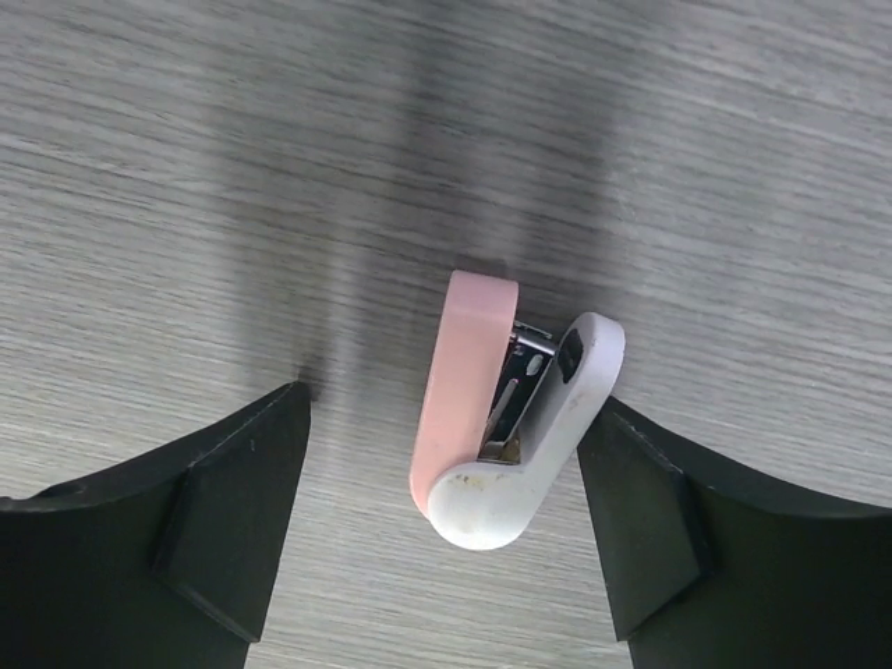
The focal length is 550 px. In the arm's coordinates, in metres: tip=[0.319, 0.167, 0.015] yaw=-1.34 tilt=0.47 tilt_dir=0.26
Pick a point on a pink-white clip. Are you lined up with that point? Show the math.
Pink-white clip: at (508, 420)
Where the gripper would land: (437, 399)
Error right in the picture ≈ 0.018 m
Error up in the picture ≈ 0.002 m
Picture right, in the arm's axes = (cos(yaw), sin(yaw)) = (cos(-1.34), sin(-1.34)) = (0.229, -0.973)
Picture up, in the arm's axes = (-sin(yaw), cos(yaw)) = (0.973, 0.229)
Move = error right · picture right + error up · picture up = 0.018 · (0.229, -0.973) + 0.002 · (0.973, 0.229) = (0.006, -0.017) m
Goal = tip + move = (0.319, 0.167) + (0.006, -0.017) = (0.325, 0.150) m
Length of the move = √(0.006² + (-0.017)²) = 0.018 m
Lined up (within 0.02 m)? 0.018 < 0.02, so yes
